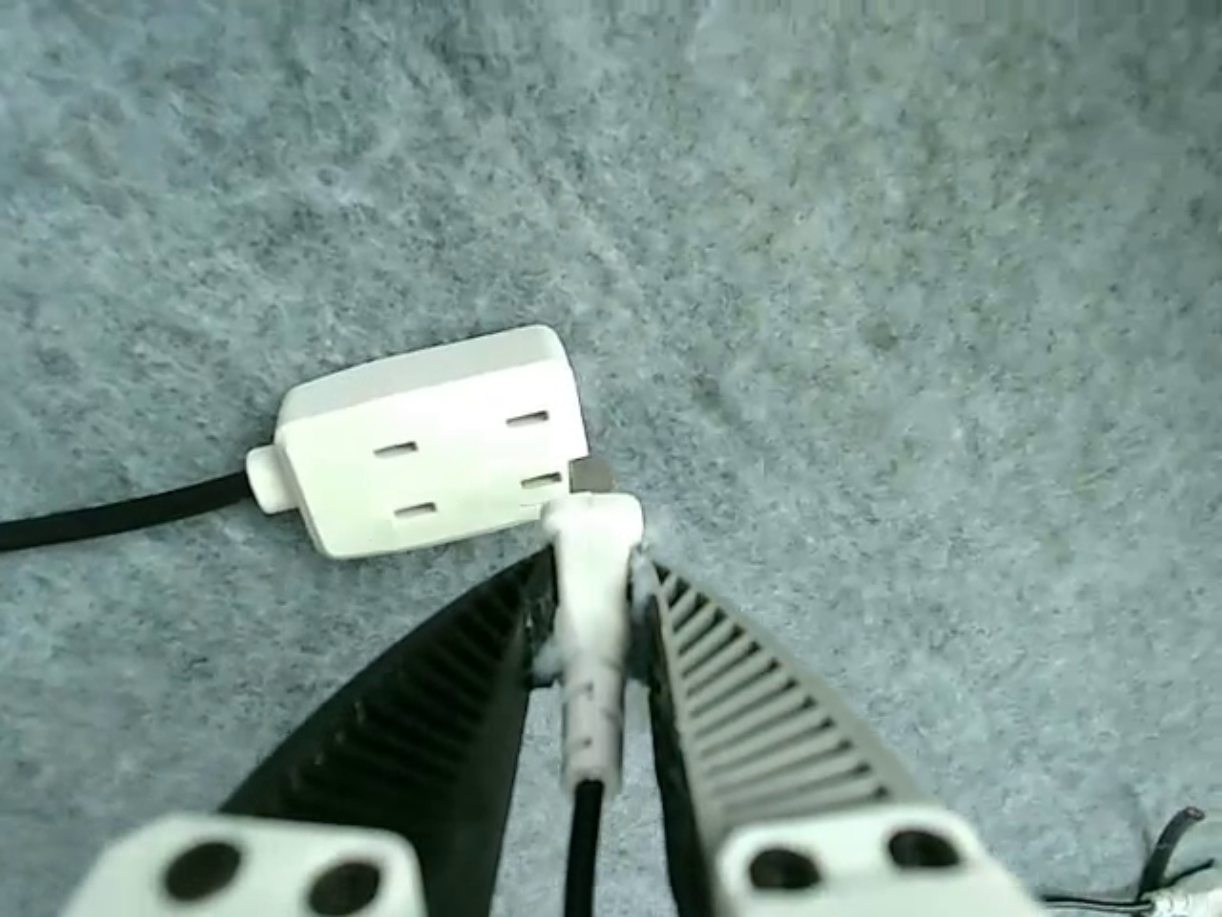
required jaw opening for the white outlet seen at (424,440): 3 centimetres
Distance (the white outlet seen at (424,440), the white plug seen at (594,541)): 3 centimetres
